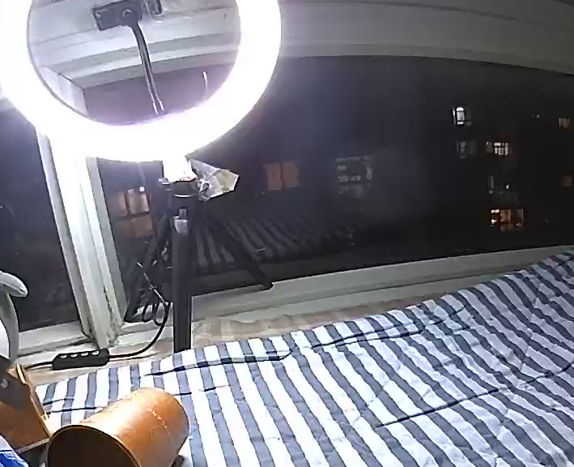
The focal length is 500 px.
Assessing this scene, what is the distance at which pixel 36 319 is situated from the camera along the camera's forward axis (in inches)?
23.19

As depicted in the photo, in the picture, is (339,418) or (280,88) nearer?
(339,418)

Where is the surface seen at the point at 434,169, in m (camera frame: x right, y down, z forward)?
(0.205, -0.097, 0.683)

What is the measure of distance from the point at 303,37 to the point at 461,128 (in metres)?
0.263

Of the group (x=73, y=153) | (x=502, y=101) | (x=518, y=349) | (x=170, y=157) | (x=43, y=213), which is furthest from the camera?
(x=502, y=101)

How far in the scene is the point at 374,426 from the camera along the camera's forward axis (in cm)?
33.2

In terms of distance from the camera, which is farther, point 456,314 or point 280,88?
point 280,88

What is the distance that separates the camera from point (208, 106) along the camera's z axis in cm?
45.3

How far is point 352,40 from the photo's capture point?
22.37 inches

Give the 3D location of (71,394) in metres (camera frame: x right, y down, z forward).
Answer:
(-0.198, 0.142, 0.412)

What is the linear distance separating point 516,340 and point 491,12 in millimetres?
438

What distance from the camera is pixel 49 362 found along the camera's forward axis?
52.5 cm

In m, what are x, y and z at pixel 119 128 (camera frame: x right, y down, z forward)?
(-0.152, -0.106, 0.452)

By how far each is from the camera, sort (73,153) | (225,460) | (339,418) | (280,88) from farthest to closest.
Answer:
(280,88) → (73,153) → (339,418) → (225,460)

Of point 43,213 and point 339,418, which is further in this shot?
point 43,213

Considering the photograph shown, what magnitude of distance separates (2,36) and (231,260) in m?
0.392

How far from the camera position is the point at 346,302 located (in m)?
0.582

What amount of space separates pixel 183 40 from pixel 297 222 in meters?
0.276

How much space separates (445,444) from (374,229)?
16.02 inches

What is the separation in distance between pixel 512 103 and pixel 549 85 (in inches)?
3.47

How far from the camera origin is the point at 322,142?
640 mm

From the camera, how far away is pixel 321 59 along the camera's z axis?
0.613m

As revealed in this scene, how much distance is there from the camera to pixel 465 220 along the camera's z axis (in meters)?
0.711
